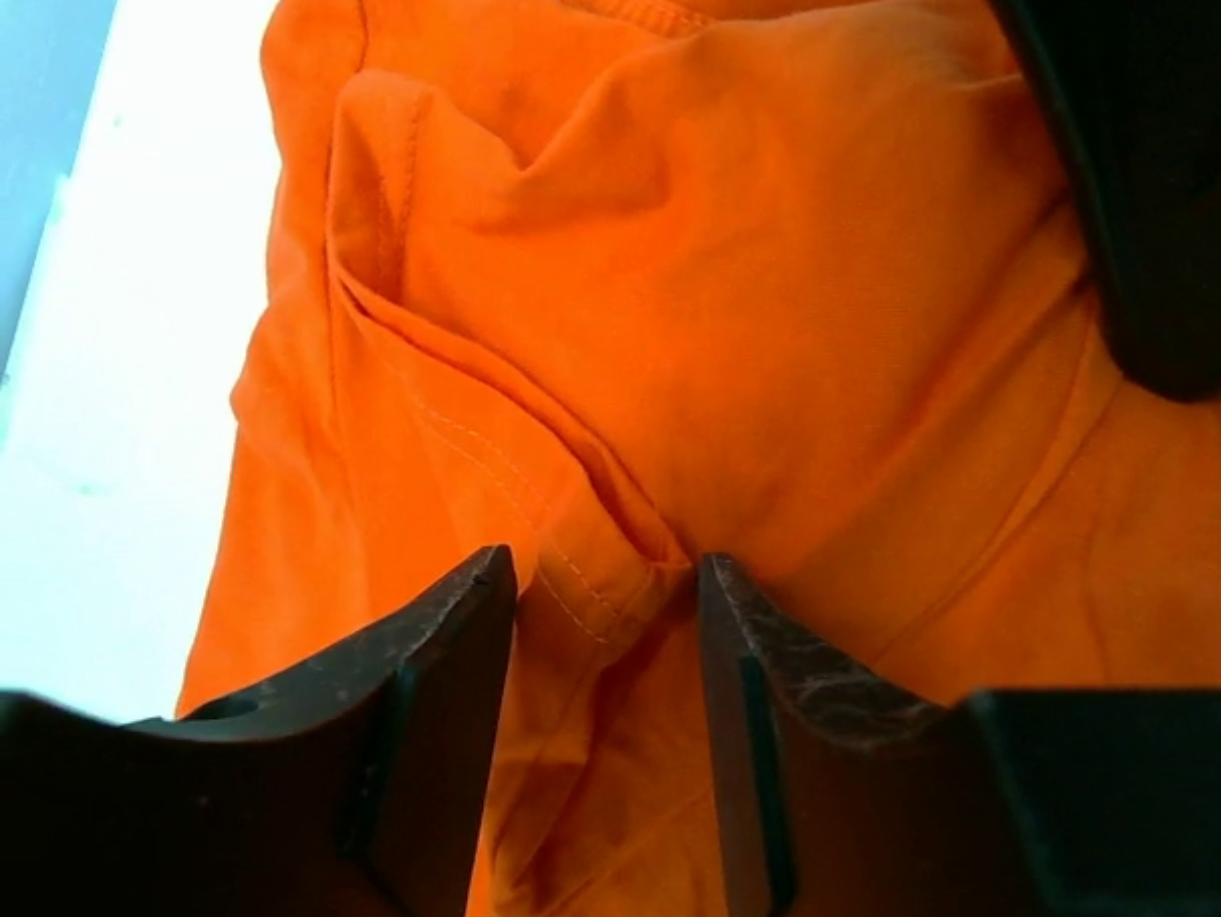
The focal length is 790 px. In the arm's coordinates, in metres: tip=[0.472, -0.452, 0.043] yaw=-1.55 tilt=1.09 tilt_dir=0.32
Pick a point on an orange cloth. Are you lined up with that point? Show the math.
Orange cloth: pixel (651, 281)
Going straight down, the gripper lands at: (601, 570)
Gap right in the image ≈ 0.010 m
Gap up in the image ≈ 0.055 m
Image right, in the arm's axes = (cos(yaw), sin(yaw)) = (cos(-1.55), sin(-1.55)) = (0.021, -1.000)
Image up, in the arm's axes = (-sin(yaw), cos(yaw)) = (1.000, 0.021)
Move = gap right × image right + gap up × image up = 0.010 × (0.021, -1.000) + 0.055 × (1.000, 0.021) = (0.055, -0.009) m
Goal = tip + move = (0.472, -0.452) + (0.055, -0.009) = (0.527, -0.461) m
Distance to move = √(0.055² + (-0.009)²) = 0.056 m
Lined up (within 0.02 m)? 0.056 ≥ 0.02, so no
